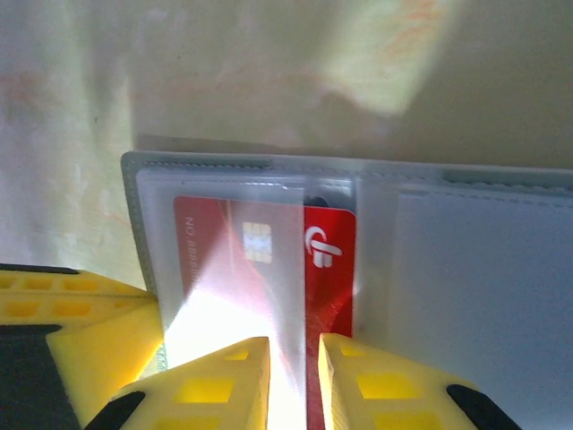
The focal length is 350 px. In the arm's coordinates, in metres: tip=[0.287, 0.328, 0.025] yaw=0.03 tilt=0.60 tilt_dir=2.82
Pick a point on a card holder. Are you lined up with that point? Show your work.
Card holder: pixel (462, 282)
Where the gripper would land if it went straight down: (302, 345)
Offset right in the image: about 0.037 m
Offset up in the image: about 0.025 m
Image right, in the arm's axes = (cos(yaw), sin(yaw)) = (cos(0.03), sin(0.03)) = (1.000, 0.030)
Image up, in the arm's axes = (-sin(yaw), cos(yaw)) = (-0.030, 1.000)
Move = offset right * image right + offset up * image up = 0.037 * (1.000, 0.030) + 0.025 * (-0.030, 1.000) = (0.036, 0.026) m
Target = tip + move = (0.287, 0.328) + (0.036, 0.026) = (0.323, 0.354) m
Length of the move = sqrt(0.036^2 + 0.026^2) = 0.044 m
Lined up (within 0.02 m)? 0.044 >= 0.02, so no
